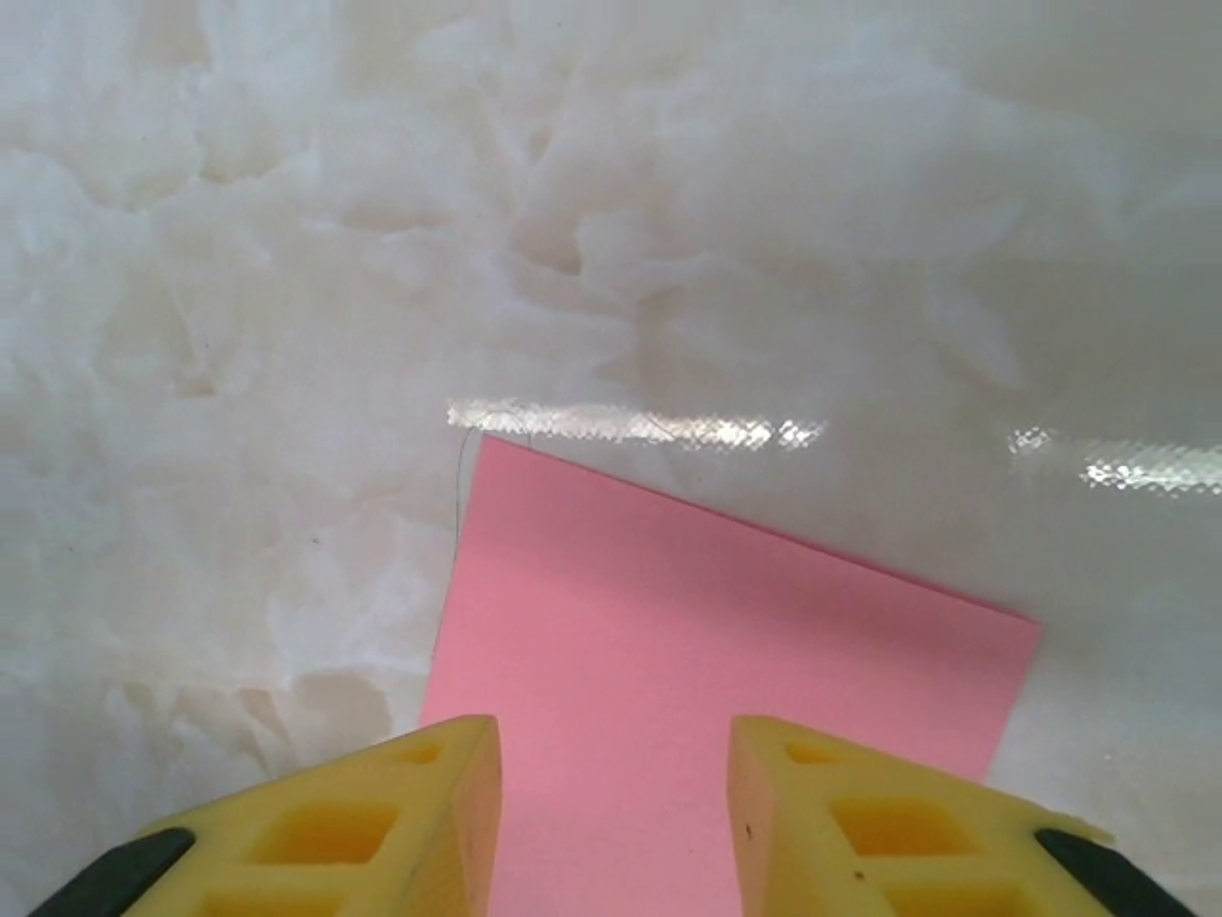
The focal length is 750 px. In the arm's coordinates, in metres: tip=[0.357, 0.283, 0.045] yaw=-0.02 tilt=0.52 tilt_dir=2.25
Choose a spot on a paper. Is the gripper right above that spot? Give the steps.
Paper: at (621, 619)
Where the gripper would land: (688, 662)
Error right in the image ≈ -0.012 m
Error up in the image ≈ 0.007 m
Image right, in the arm's axes = (cos(yaw), sin(yaw)) = (cos(-0.02), sin(-0.02)) = (1.000, -0.020)
Image up, in the arm's axes = (-sin(yaw), cos(yaw)) = (0.020, 1.000)
Move = error right · image right + error up · image up = -0.012 · (1.000, -0.020) + 0.007 · (0.020, 1.000) = (-0.012, 0.007) m
Target = tip + move = (0.357, 0.283) + (-0.012, 0.007) = (0.345, 0.290) m
Length of the move = √((-0.012)² + 0.007²) = 0.014 m
Lined up (within 0.02 m)? 0.014 < 0.02, so yes
